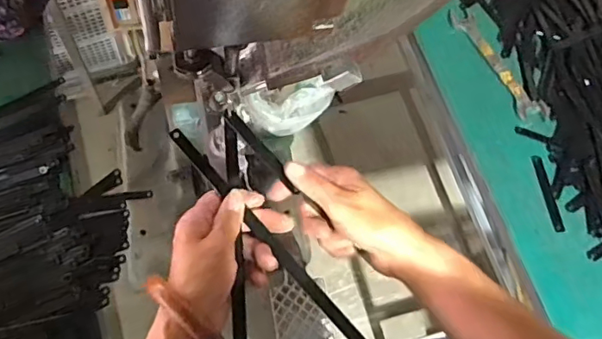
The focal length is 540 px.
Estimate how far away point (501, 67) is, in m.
0.783
